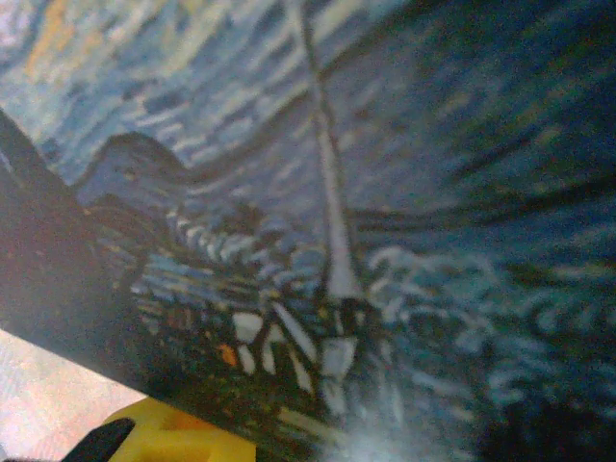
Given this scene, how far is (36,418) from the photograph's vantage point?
37.8 centimetres

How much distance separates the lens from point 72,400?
0.999 feet

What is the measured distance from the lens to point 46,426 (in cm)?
37.0

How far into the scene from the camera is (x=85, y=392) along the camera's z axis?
0.925 feet

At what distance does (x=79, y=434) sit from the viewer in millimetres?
326

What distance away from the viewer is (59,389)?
1.019ft

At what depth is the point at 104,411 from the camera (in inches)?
10.85
